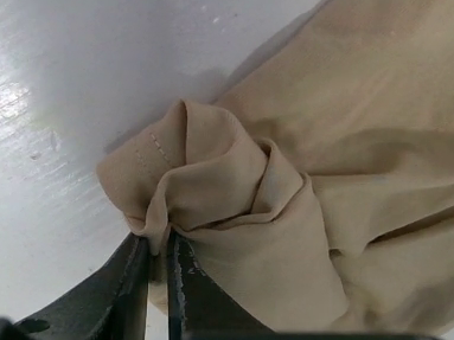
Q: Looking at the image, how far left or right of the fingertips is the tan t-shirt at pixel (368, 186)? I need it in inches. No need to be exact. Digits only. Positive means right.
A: 3
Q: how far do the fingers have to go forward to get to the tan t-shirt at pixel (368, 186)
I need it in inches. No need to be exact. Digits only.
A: 1
